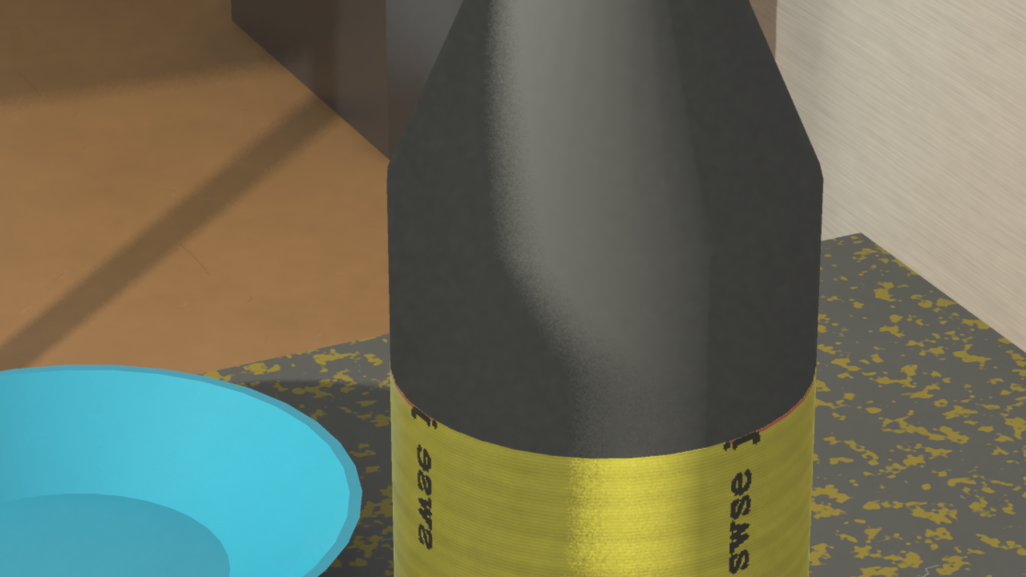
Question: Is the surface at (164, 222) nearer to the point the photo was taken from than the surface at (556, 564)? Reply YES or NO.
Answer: NO

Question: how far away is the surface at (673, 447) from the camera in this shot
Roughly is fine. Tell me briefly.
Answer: The surface at (673, 447) sits about 59 centimetres away.

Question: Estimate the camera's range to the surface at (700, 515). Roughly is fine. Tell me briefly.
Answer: Somewhere near 60 centimetres.

